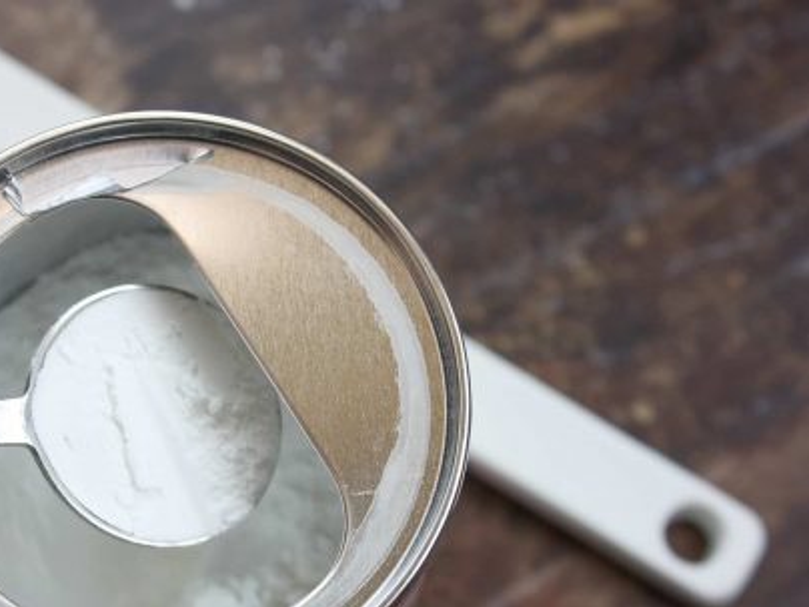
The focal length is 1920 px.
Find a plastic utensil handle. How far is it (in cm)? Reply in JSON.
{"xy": [603, 483], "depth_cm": 30.9}
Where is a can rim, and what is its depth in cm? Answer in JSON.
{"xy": [389, 581], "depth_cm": 22.7}
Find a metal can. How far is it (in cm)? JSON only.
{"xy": [323, 373], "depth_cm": 23.4}
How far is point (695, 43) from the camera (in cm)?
34.4
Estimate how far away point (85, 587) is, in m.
0.25
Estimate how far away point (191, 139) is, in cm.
24.2
